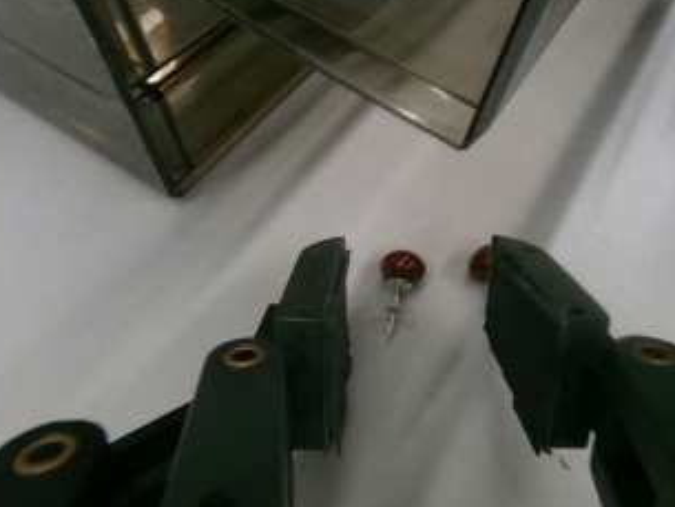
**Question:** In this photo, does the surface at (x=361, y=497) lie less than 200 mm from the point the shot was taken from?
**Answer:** Yes

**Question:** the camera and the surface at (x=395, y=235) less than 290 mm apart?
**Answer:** Yes

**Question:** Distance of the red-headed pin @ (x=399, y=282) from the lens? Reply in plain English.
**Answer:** 118 mm from the camera.

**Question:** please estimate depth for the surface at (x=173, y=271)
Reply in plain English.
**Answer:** Approximately 126 mm.

